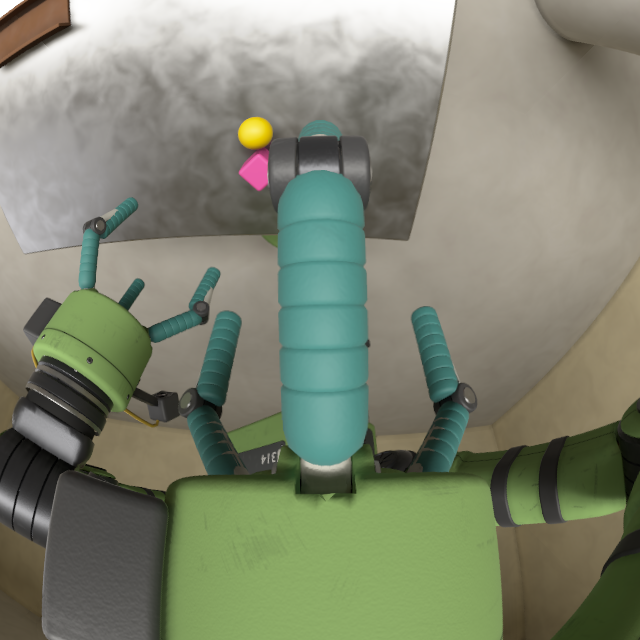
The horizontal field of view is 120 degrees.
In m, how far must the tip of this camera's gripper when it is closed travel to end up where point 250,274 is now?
1.669

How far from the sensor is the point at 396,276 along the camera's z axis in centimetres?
176.1

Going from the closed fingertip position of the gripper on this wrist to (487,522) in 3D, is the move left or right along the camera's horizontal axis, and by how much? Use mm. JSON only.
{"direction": "right", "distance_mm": 29}

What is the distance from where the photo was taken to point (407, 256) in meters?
1.650

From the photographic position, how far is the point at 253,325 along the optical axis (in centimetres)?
206.9

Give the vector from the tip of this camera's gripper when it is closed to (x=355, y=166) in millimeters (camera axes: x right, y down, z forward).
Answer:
(3, -2, -89)

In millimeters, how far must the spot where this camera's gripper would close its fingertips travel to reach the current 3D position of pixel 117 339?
140

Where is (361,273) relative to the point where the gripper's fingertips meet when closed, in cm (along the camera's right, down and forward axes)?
(0.4, 1.5, -8.8)

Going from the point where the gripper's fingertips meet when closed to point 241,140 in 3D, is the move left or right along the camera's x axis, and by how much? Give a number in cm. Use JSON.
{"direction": "left", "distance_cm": 12.0}

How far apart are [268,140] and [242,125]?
0.153 feet

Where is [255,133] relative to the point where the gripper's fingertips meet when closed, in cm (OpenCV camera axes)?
(-9.6, -24.9, 24.8)

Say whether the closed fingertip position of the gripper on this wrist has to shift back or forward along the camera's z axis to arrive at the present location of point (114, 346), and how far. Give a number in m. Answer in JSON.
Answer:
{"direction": "forward", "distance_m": 0.031}

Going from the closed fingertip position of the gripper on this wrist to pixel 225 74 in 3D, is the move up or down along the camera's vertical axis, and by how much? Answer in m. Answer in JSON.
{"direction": "up", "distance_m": 0.350}

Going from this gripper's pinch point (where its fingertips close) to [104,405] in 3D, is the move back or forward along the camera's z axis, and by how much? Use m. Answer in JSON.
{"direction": "forward", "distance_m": 0.030}

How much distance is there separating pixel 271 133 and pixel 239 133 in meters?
0.048

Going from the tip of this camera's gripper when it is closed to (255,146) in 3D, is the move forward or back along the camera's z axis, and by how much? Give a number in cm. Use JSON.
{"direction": "forward", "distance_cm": 26.7}

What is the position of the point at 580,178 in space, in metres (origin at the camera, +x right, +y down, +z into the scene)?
(1.502, -0.816, 1.164)

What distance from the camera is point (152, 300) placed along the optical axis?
73.22 inches

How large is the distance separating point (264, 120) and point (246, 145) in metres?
0.047

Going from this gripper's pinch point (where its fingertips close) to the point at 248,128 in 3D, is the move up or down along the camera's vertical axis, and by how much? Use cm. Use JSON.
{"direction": "up", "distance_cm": 25.7}
